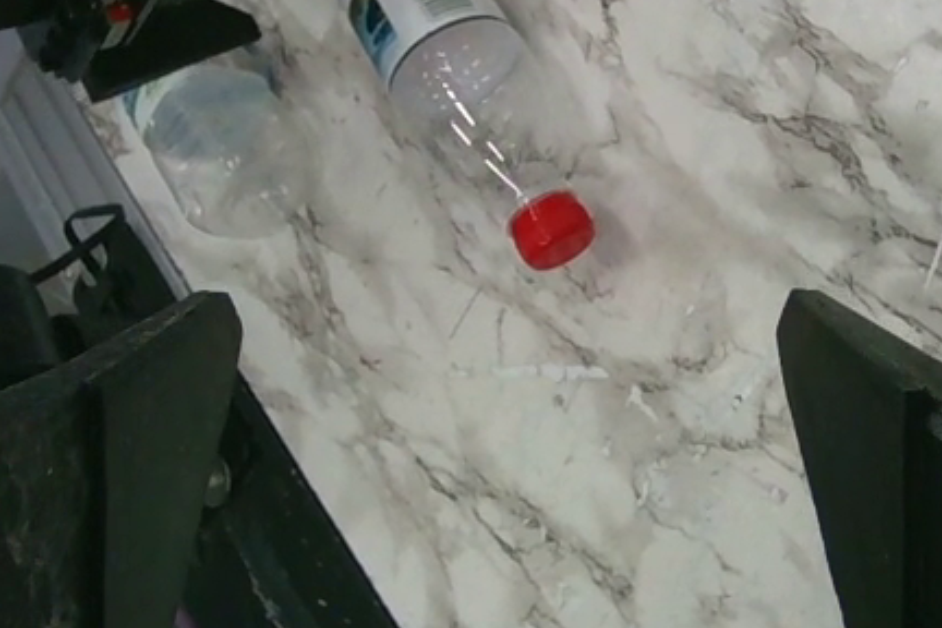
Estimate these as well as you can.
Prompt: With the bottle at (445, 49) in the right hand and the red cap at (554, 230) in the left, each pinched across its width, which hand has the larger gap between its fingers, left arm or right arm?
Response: Right arm.

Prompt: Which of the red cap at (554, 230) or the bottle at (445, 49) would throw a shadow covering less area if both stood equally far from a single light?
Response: The red cap.

